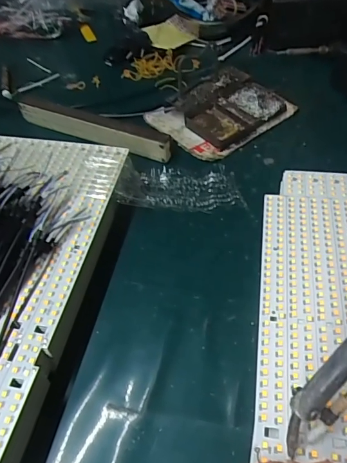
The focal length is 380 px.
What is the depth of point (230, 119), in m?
0.45
